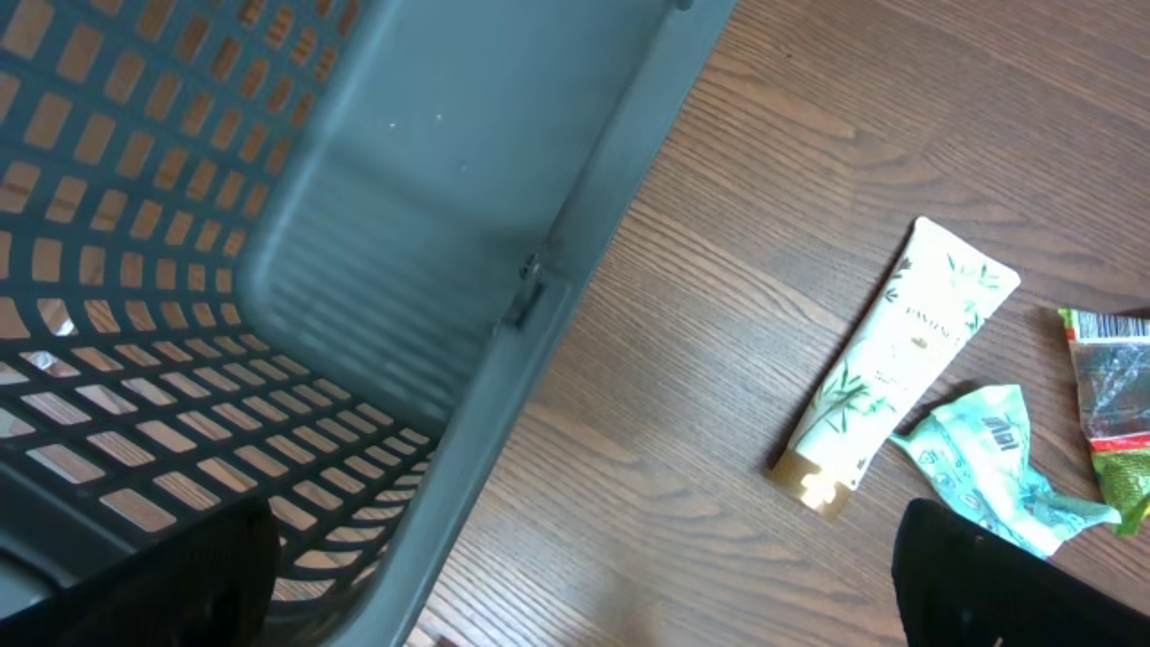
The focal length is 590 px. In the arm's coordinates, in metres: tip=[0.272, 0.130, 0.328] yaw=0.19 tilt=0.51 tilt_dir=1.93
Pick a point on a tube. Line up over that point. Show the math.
Tube: at (947, 286)
Going straight down, the gripper lands at: (620, 394)
Offset right in the picture ≈ 0.220 m
Offset up in the picture ≈ 0.077 m
Picture right, in the arm's axes = (cos(yaw), sin(yaw)) = (cos(0.19), sin(0.19)) = (0.982, 0.189)
Picture up, in the arm's axes = (-sin(yaw), cos(yaw)) = (-0.189, 0.982)
Move = offset right × picture right + offset up × picture up = 0.220 × (0.982, 0.189) + 0.077 × (-0.189, 0.982) = (0.201, 0.117) m
New position = tip + move = (0.272, 0.130) + (0.201, 0.117) = (0.473, 0.247) m
Length of the move = √(0.201² + 0.117²) = 0.233 m
Lined up to begin with (within 0.02 m)? 0.233 ≥ 0.02, so no
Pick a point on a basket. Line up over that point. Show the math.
Basket: at (320, 178)
Going straight down, the gripper lands at: (620, 394)
Offset right in the picture ≈ -0.240 m
Offset up in the picture ≈ 0.167 m
Picture right, in the arm's axes = (cos(yaw), sin(yaw)) = (cos(0.19), sin(0.19)) = (0.982, 0.189)
Picture up, in the arm's axes = (-sin(yaw), cos(yaw)) = (-0.189, 0.982)
Move = offset right × picture right + offset up × picture up = -0.240 × (0.982, 0.189) + 0.167 × (-0.189, 0.982) = (-0.267, 0.119) m
New position = tip + move = (0.272, 0.130) + (-0.267, 0.119) = (0.005, 0.249) m
Length of the move = √((-0.267)² + 0.119²) = 0.292 m
Lined up to begin with (within 0.02 m)? 0.292 ≥ 0.02, so no
